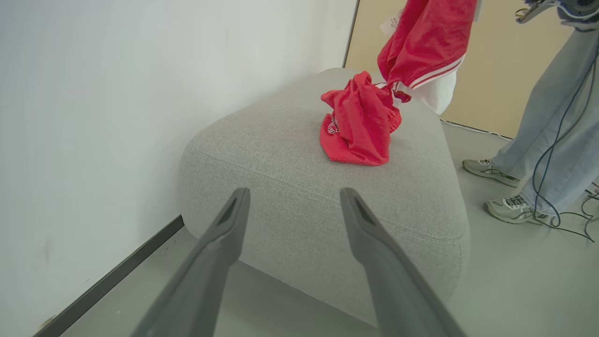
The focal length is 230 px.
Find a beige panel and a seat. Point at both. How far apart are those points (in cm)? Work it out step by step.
Beige panel: pixel (496, 65), depth ≈ 136.8 cm
Seat: pixel (290, 159), depth ≈ 38.3 cm
Gap in the image plane ≈ 138.8 cm
Depth gap = 136.8 - 38.3 = 98.5 cm
Straight-line distance = √(gap in the image plane² + depth gap²) = √(138.8² + 98.5²) = 170.2 cm
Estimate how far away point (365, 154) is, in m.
0.373
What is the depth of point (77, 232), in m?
0.389
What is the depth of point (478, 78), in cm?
143.5
